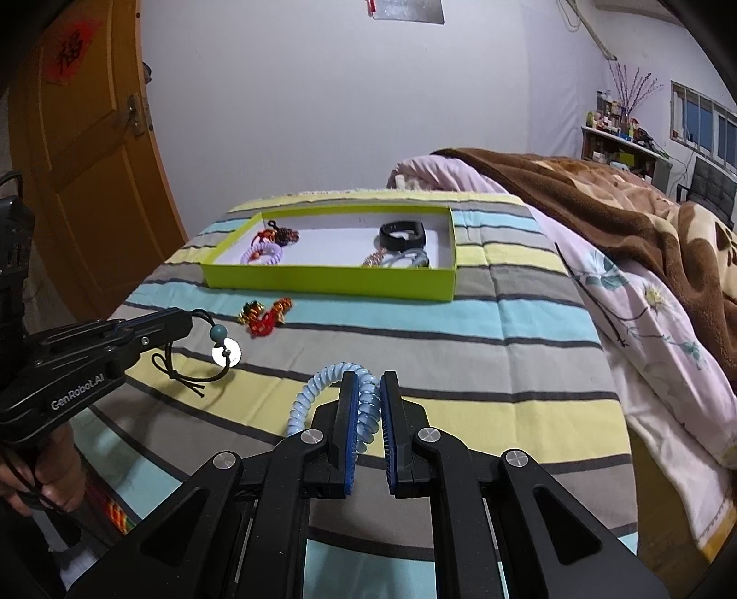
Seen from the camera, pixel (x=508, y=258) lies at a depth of 11.1 inches.
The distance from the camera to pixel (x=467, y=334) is 8.4 inches.
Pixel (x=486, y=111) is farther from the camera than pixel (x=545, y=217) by 31.1 inches.
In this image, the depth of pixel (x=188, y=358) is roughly 8.8 inches.
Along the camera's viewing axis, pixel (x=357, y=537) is 4.4 inches out.
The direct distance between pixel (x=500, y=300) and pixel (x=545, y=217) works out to 13.7 inches.
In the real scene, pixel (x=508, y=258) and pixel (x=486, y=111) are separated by 60.7 inches, point to point.
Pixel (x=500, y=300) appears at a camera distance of 9.3 inches.
